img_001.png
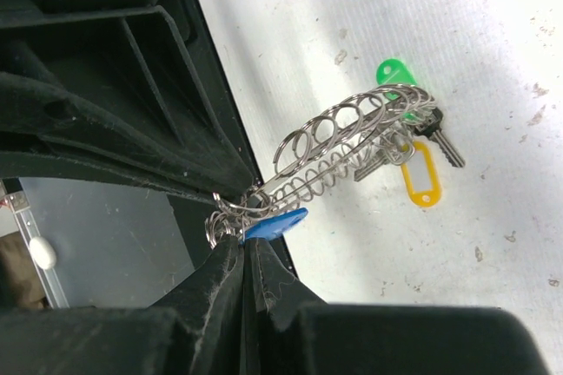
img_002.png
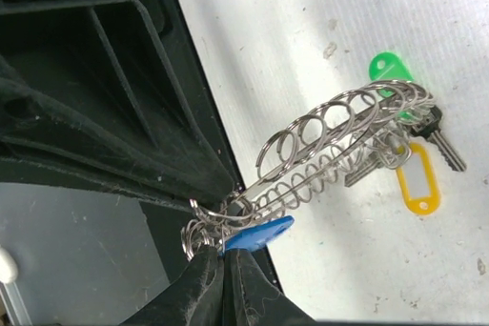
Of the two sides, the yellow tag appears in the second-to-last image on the right.
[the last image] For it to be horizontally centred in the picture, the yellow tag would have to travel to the left.
